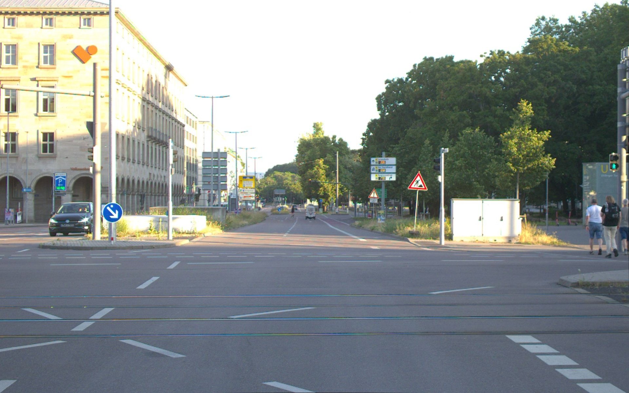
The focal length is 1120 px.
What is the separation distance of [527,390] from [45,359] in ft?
14.2

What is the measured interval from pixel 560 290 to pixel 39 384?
1072cm

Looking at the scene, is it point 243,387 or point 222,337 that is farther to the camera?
point 222,337

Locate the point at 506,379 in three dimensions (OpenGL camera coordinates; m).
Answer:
(1.54, -1.47, -8.93)

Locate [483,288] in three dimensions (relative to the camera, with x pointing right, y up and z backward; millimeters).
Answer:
(2748, -1529, -18051)

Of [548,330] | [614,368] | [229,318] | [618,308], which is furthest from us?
[618,308]

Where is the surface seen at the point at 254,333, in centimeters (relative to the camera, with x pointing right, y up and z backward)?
(-61, -147, -1179)

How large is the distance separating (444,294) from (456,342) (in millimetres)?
5450

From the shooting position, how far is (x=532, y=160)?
48919mm

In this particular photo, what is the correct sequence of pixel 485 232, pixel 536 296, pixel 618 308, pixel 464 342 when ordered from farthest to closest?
pixel 485 232, pixel 536 296, pixel 618 308, pixel 464 342

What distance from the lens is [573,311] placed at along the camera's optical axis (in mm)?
14001

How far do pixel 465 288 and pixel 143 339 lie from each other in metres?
7.99

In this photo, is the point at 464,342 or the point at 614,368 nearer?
the point at 614,368

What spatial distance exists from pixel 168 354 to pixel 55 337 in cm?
168

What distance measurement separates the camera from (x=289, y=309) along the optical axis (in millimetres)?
14342

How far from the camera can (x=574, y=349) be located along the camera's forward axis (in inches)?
416

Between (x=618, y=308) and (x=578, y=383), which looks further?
(x=618, y=308)

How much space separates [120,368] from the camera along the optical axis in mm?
9409

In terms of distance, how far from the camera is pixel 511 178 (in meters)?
49.4

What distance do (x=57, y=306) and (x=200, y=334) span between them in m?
3.79

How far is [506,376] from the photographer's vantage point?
9.10 meters

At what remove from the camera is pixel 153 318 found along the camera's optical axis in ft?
43.4

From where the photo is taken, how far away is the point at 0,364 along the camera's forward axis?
9.54 meters
